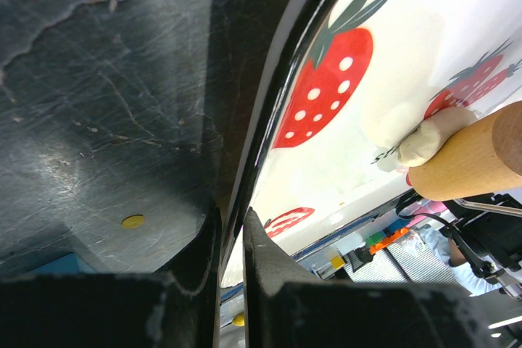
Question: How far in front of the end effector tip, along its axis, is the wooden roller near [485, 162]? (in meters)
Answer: 0.025 m

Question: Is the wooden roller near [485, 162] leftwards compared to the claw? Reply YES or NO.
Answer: NO

